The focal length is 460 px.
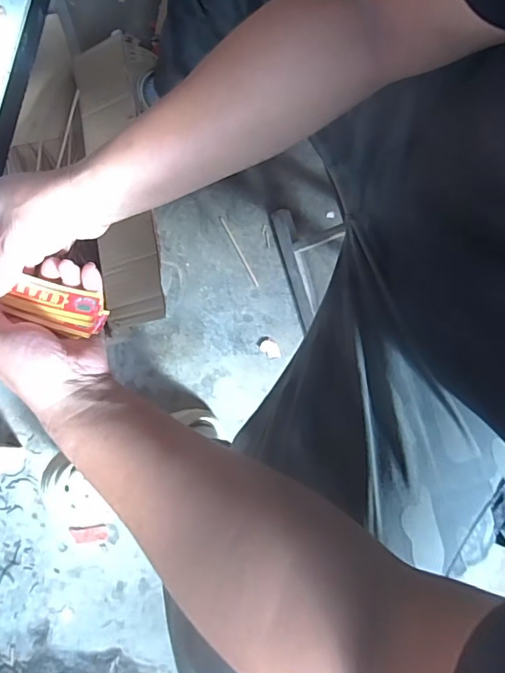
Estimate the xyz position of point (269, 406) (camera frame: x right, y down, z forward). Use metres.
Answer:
(0.007, 0.051, 0.451)

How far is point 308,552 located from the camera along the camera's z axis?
0.293m

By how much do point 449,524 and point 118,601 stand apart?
1.990ft

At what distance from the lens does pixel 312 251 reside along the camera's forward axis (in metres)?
0.882

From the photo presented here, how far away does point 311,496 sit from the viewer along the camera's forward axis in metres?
0.337

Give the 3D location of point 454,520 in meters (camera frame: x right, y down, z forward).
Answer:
(0.133, 0.116, 0.396)

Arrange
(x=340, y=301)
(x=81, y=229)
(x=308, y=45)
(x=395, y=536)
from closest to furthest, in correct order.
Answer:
(x=308, y=45) < (x=81, y=229) < (x=395, y=536) < (x=340, y=301)

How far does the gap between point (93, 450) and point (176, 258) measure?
1.859 feet

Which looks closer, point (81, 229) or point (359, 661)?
point (359, 661)

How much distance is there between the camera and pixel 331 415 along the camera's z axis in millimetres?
431

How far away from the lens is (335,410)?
1.416 ft

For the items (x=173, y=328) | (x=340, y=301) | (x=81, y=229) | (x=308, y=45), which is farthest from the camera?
(x=173, y=328)

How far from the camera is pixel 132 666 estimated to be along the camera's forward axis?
0.801m

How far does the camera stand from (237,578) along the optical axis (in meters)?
0.283

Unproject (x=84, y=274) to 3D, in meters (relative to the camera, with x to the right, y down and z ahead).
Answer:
(-0.148, -0.058, 0.379)

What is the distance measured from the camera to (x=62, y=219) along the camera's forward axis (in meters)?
0.319

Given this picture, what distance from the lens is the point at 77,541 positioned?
80.0 centimetres

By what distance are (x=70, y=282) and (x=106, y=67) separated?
1.257 ft

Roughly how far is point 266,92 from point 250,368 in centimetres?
60.4

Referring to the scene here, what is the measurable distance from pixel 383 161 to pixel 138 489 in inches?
13.60

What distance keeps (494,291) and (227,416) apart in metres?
0.600

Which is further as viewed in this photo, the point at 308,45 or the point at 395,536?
the point at 395,536
